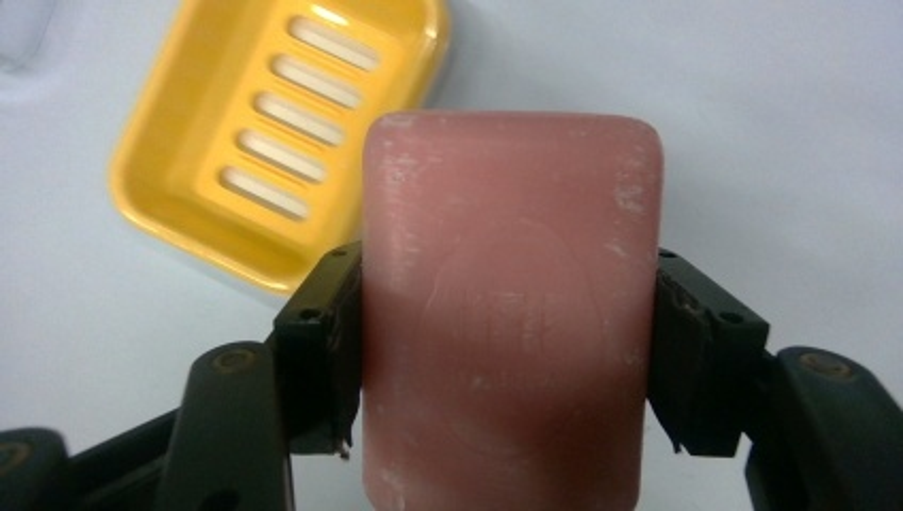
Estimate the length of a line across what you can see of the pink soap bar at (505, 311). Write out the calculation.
Real size ~ 4.6 cm
Edge pixels: (365, 311), (650, 311)
Apparent size = 650 - 365 = 285 px
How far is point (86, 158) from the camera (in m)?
0.208
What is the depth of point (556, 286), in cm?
6.7
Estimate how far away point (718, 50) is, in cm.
20.0
